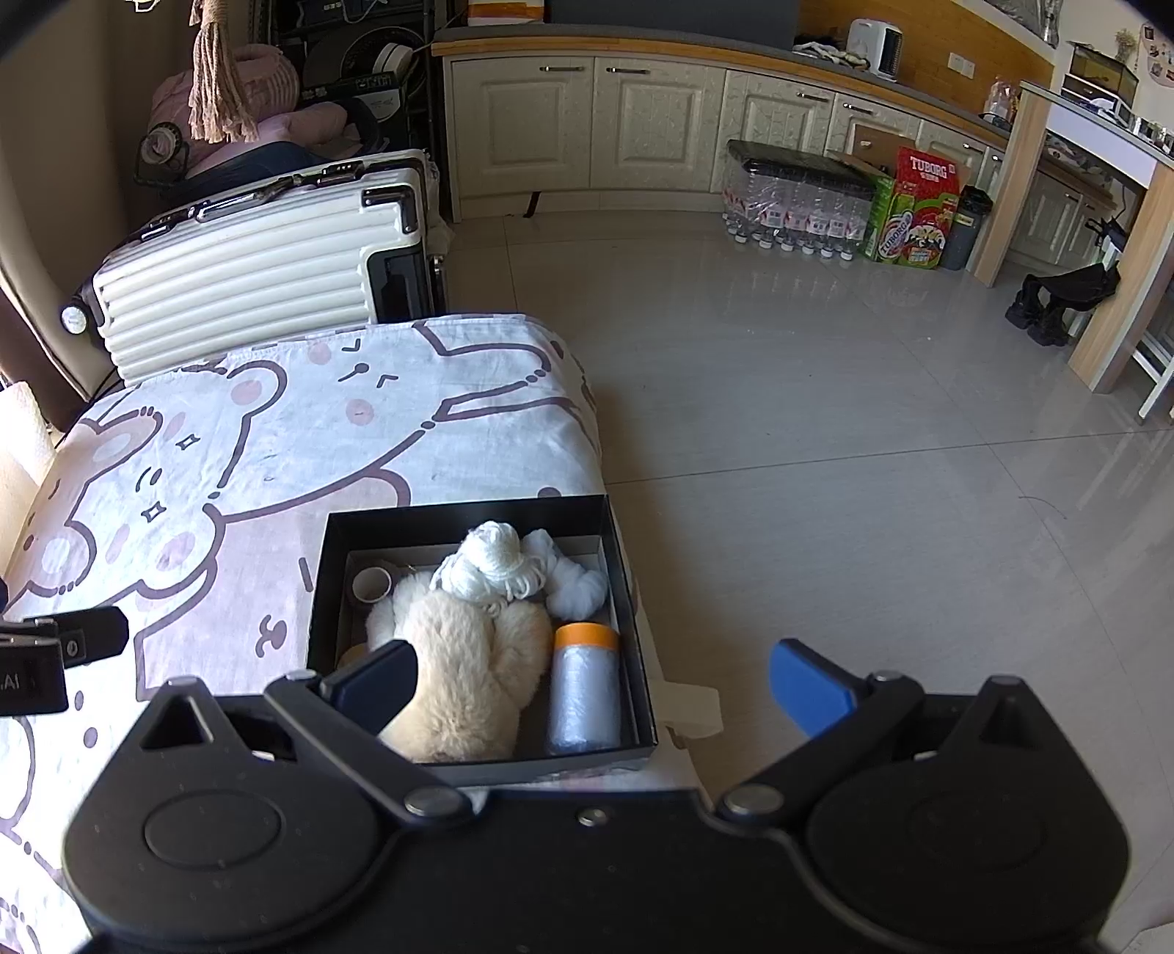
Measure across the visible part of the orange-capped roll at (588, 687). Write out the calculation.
Real span ≈ 4.2 cm
Edges: (550, 687), (619, 687)
Span in pixels = 619 - 550 = 69 px
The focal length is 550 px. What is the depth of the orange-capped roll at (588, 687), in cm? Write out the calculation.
Distance = focal length × real span / span in pixels = 550 × 4.2 / 69 = 33.5 cm
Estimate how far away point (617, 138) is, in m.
1.185
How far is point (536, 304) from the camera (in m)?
0.995
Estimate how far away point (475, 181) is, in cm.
121.4
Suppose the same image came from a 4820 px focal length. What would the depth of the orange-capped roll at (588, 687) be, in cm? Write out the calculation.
Distance = focal length × real span / span in pixels = 4820 × 4.2 / 69 = 293.4 cm
